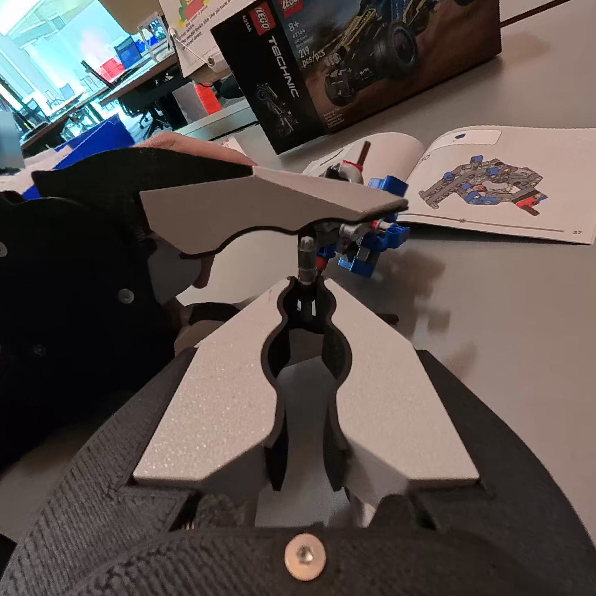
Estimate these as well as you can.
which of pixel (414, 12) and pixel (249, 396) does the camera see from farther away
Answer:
pixel (414, 12)
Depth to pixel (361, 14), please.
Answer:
roughly 13.6 inches
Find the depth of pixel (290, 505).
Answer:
roughly 6.3 inches
